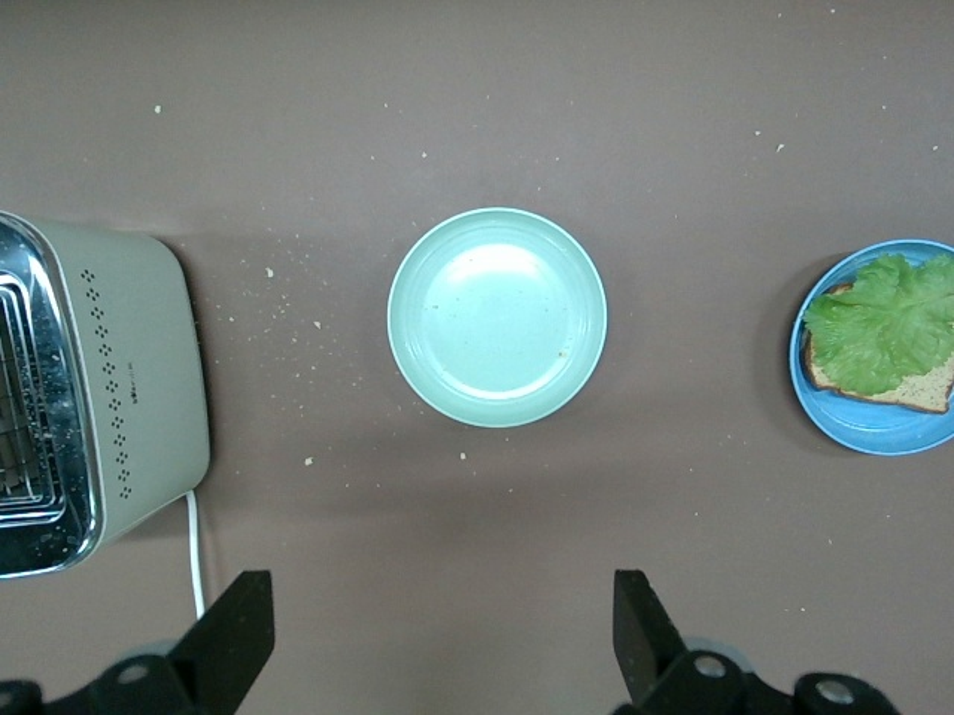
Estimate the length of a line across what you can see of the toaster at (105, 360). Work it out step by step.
Actual size ≈ 23.3 cm
Edges: (105, 230), (105, 542)
Size in pixels = 542 - 230 = 312 px
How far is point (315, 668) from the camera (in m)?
0.588
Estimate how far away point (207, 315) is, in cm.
54.2
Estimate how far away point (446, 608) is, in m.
0.577
